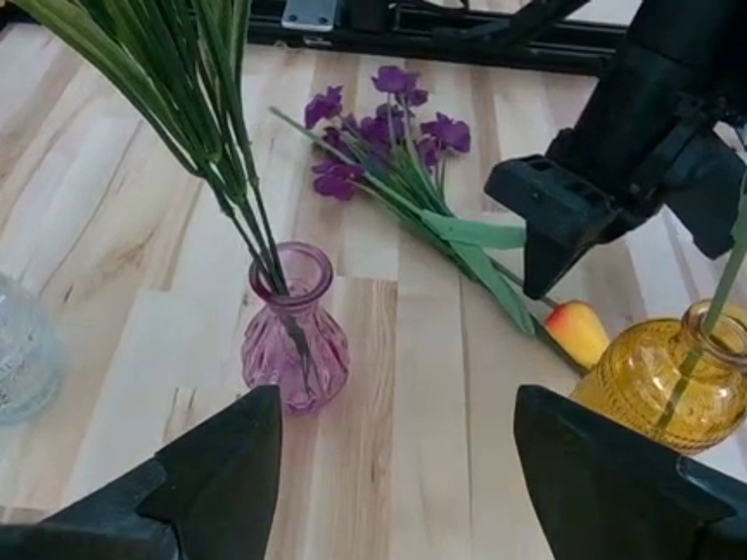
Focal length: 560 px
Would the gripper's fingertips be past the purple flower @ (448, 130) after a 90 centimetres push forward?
yes
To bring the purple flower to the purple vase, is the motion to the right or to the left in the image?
left
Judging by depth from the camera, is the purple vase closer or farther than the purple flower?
closer
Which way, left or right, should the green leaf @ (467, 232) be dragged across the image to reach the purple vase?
left
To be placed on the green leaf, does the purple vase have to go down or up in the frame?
up
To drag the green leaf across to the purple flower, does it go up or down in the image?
up
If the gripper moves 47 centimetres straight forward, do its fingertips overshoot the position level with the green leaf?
yes
